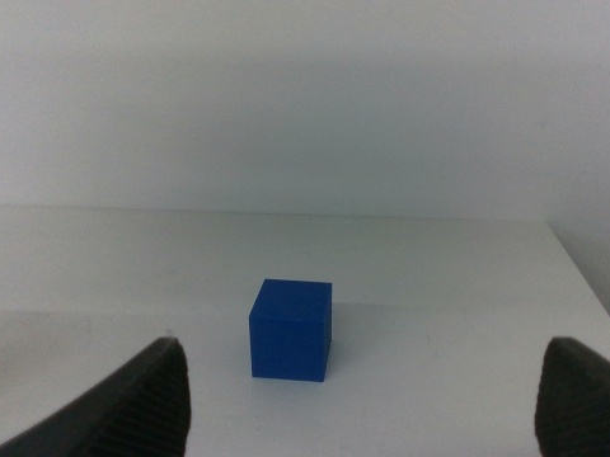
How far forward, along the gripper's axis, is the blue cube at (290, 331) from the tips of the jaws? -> 230 mm.
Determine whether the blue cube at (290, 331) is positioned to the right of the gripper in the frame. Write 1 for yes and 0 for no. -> 0
